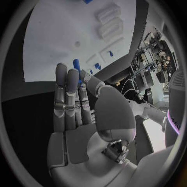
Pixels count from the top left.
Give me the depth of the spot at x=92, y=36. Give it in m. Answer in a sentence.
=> The camera sees the spot at x=92, y=36 at a depth of 0.113 m.
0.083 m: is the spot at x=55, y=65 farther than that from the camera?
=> Yes.
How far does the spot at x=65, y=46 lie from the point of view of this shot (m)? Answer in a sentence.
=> The spot at x=65, y=46 sits 0.105 m from the camera.
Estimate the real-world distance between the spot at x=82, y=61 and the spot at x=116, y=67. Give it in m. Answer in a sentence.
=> A straight line from the spot at x=82, y=61 to the spot at x=116, y=67 would be 0.364 m long.
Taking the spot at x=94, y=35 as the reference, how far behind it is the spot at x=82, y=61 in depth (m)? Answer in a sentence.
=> The depth of the spot at x=82, y=61 minus the depth of the spot at x=94, y=35 comes out to 0.085 m.
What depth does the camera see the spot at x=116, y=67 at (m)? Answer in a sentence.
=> Along the camera's viewing axis, the spot at x=116, y=67 is 0.433 m out.
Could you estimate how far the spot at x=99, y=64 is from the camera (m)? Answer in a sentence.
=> In this image, the depth of the spot at x=99, y=64 is roughly 0.277 m.
